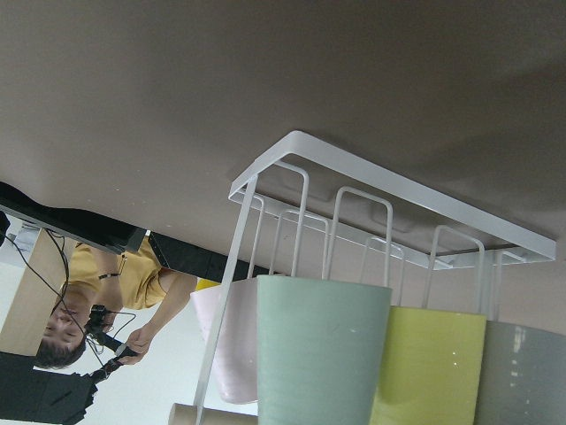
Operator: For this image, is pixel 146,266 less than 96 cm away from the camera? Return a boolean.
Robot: False
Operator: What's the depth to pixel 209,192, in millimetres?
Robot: About 388 mm from the camera.
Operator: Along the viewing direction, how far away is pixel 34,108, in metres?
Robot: 0.292 m.
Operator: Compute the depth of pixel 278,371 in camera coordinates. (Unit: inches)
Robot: The depth is 8.0 in.
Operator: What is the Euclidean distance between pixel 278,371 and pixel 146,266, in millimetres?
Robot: About 1531 mm, straight-line.
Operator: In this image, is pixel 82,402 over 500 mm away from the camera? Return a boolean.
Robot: True
